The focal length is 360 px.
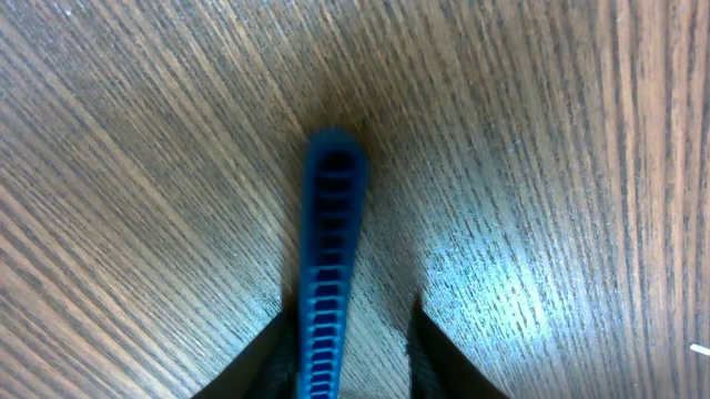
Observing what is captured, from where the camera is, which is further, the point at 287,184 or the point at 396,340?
the point at 396,340

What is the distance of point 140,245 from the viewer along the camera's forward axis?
8.6cm

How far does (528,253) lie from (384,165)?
4.2cm

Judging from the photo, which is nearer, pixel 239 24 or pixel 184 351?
pixel 239 24

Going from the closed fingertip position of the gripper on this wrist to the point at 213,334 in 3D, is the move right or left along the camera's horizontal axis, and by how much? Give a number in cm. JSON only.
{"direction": "left", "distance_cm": 3.8}

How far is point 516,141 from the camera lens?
73 mm

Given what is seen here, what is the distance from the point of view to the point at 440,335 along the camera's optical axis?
76 mm

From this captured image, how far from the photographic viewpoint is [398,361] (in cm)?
10.4

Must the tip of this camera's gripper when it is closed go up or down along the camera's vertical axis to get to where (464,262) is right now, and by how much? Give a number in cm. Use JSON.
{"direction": "up", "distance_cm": 1.9}

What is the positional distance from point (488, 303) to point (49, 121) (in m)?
0.107

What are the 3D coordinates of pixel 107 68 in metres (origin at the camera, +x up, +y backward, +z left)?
(0.025, -0.067, 0.047)

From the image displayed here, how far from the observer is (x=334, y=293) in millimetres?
87

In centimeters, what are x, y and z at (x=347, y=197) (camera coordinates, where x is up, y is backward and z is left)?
(0.1, -7.5, 0.2)

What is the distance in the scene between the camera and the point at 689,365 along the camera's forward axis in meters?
0.104

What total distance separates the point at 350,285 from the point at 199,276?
3.8 cm

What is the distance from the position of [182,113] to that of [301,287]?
0.154 feet

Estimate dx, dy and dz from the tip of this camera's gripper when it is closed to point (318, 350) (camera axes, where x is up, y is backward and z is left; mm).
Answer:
(-6, 0, 9)

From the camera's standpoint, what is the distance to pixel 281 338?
0.252ft

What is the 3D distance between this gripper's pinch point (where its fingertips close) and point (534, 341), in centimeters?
5.1

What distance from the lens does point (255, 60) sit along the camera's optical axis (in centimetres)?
6.6

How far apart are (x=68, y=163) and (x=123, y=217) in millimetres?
16

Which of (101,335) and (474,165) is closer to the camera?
(474,165)

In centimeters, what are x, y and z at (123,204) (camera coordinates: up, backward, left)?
(-0.1, -8.0, 5.2)

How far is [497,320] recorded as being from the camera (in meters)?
0.096
